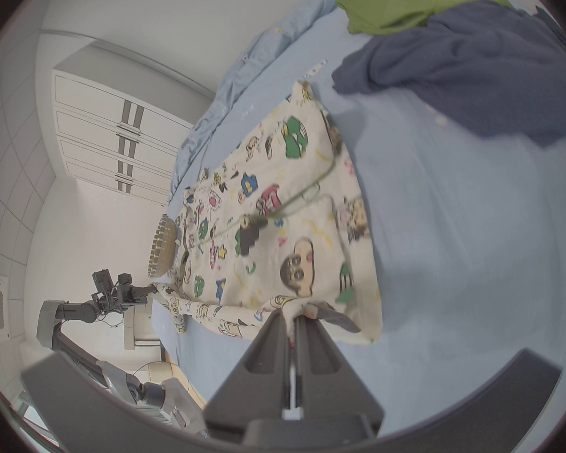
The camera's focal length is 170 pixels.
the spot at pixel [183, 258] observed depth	40.1 centimeters
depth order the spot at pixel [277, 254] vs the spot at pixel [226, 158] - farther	the spot at pixel [226, 158]
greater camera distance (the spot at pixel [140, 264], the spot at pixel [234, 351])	the spot at pixel [140, 264]
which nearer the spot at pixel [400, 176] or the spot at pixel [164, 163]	the spot at pixel [400, 176]
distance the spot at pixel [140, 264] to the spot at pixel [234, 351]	295.9 centimeters
